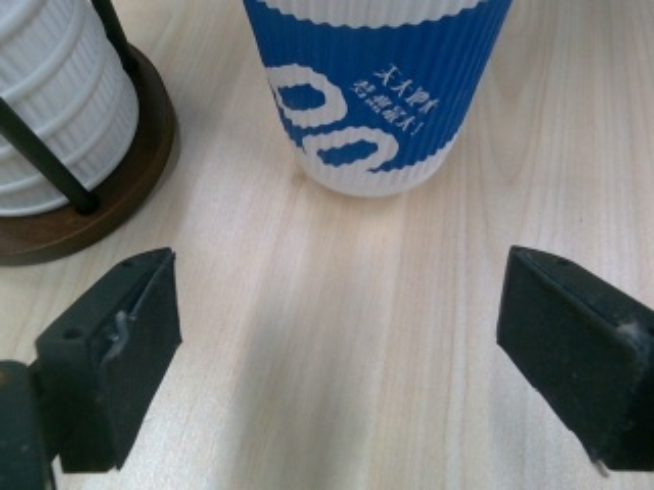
Q1. what depth is point column 379, row 311 at
A1. 15.2 centimetres

Q2. what depth is point column 325, row 364 at
A2. 14.4 centimetres

Q3. what depth is point column 534, row 115 at
A3. 19.1 centimetres

Q4. what depth is point column 211, row 107 at
A4. 18.5 centimetres

Q5. what depth is point column 142, row 41 at
A5. 19.9 centimetres

Q6. what depth is point column 360, row 374 at
A6. 14.3 centimetres

Q7. Tell me the distance from the viewpoint to point column 270, row 360.
A7. 14.3 centimetres

Q8. I want to know how far point column 534, row 115 is from point column 270, row 360.
A8. 14.7 centimetres

